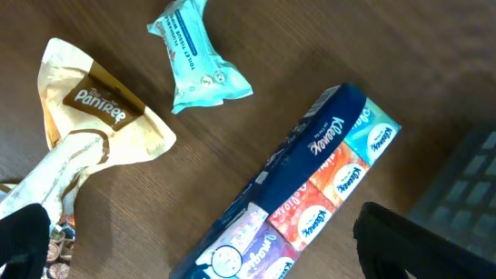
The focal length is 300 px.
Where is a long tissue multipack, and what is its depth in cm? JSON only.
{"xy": [277, 215], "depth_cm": 26.7}
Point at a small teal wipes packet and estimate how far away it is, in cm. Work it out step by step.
Location: (210, 82)
Edge pixels: (173, 2), (214, 105)
Size in the image = √((214 − 173)² + (105 − 2)²) = 111 px
True size ≈ 11.0 cm
Depth = focal length × true size ÷ size in the image = 300 × 11.0 ÷ 111 = 29.7 cm
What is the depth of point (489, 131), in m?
0.331
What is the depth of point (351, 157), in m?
0.284
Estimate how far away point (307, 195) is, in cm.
27.4
